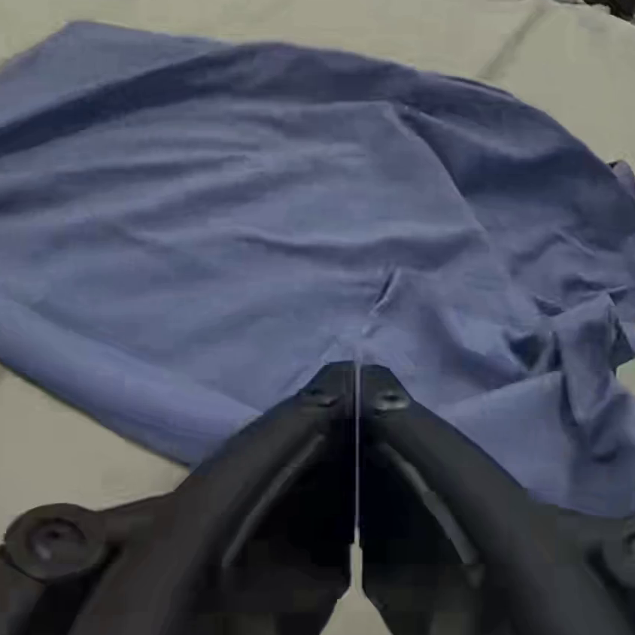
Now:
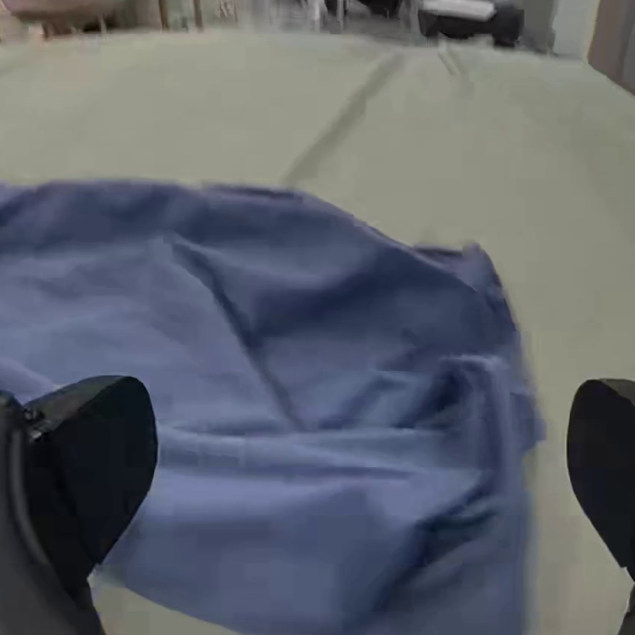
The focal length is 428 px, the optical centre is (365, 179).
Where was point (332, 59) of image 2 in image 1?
out of view
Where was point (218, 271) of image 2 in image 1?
[434, 135]
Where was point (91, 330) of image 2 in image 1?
[322, 162]
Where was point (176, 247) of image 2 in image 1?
[397, 110]
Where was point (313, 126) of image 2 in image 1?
[481, 48]
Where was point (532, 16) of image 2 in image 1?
out of view
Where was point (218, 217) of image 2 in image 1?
[436, 94]
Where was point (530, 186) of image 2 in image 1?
out of view
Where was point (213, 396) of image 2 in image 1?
[437, 221]
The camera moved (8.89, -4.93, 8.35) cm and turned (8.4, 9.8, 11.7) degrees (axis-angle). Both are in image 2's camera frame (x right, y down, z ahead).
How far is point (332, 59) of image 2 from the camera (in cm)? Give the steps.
In image 1: out of view, so can't triangulate
Depth ≈ 73.3 cm
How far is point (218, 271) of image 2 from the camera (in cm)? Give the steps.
In image 1: (434, 135)
Lens distortion: too large to triangulate
Depth ≈ 25.4 cm
